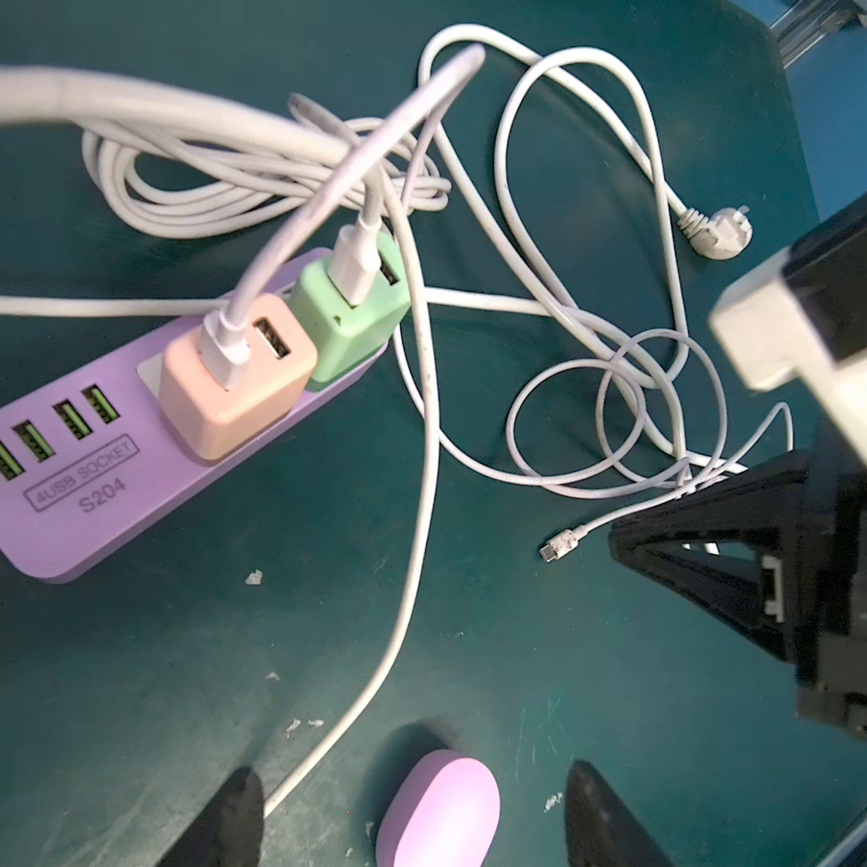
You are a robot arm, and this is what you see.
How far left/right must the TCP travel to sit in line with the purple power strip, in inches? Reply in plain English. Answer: That's 4 inches to the left.
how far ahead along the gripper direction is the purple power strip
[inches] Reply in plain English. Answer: That'd be 3 inches.
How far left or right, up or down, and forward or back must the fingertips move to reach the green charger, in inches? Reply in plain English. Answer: Head 1 inch to the left, 2 inches up and 4 inches forward.
